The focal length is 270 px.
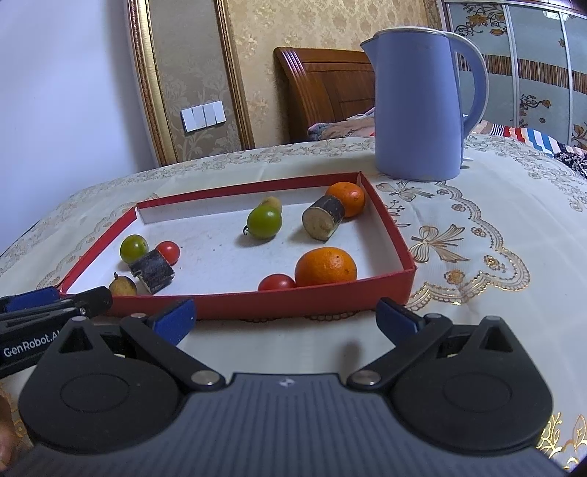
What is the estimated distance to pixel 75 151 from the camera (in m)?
0.76

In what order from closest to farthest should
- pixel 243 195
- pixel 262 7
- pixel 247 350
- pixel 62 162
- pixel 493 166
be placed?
pixel 247 350
pixel 243 195
pixel 493 166
pixel 62 162
pixel 262 7

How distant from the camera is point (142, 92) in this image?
31.25 inches

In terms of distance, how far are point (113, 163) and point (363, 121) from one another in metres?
1.10

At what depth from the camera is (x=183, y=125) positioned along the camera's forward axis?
94.1 centimetres

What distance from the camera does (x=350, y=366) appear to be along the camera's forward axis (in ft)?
0.49

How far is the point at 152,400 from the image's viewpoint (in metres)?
0.04

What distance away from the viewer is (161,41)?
763 millimetres

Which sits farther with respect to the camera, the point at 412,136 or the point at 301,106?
the point at 301,106

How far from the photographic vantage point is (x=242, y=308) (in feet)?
0.60

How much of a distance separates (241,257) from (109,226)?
0.994 feet

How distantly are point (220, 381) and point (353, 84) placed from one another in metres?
1.60

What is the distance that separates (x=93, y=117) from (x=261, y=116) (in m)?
0.74

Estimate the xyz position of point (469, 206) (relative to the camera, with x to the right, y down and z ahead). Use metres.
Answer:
(0.227, -0.032, 0.281)

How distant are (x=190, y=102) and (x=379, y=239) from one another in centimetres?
95.8

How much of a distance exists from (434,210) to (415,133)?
0.434 ft

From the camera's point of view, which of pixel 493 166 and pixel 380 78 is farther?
pixel 493 166

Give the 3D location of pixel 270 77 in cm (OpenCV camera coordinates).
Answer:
(-7.0, -72.6, 114.3)

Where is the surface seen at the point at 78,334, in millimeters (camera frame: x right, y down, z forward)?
(-69, 34, 67)

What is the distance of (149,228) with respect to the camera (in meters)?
0.36

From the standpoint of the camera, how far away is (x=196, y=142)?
1.00 meters

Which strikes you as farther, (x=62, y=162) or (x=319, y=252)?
(x=62, y=162)

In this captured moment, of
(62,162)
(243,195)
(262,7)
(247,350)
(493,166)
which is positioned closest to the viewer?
(247,350)
